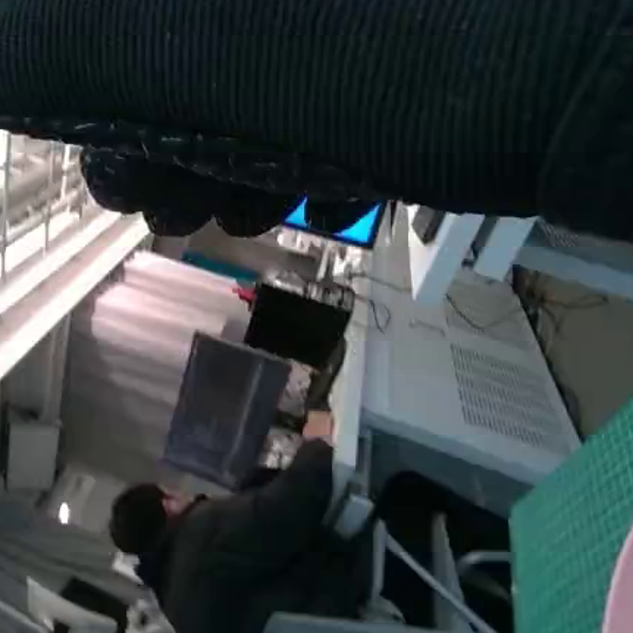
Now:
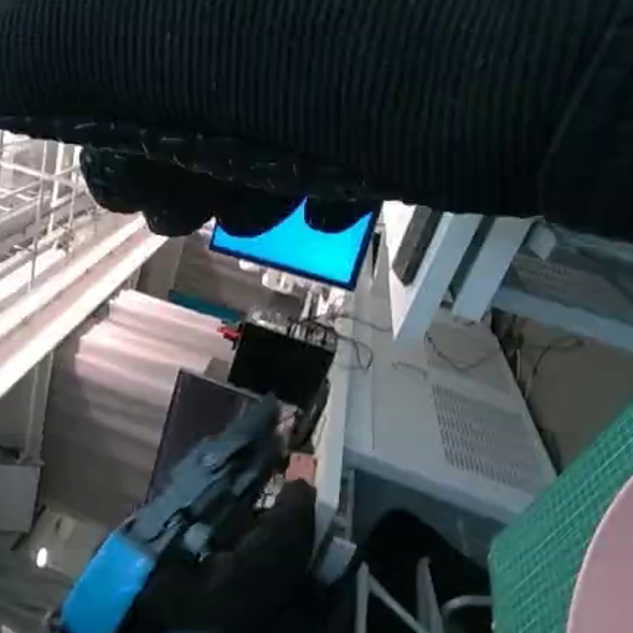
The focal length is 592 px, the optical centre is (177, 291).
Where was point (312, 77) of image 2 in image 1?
on the gripper
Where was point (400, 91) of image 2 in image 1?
on the gripper
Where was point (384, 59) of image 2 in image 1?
on the gripper
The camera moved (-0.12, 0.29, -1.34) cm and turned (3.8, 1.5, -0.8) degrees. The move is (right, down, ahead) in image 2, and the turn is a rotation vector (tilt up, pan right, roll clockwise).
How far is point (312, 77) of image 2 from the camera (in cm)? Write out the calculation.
In image 1: it moves with the camera, so can't triangulate
Depth by eye ≈ 6.6 cm
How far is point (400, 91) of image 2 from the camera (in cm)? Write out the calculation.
In image 1: it moves with the camera, so can't triangulate
Depth by eye ≈ 6.3 cm
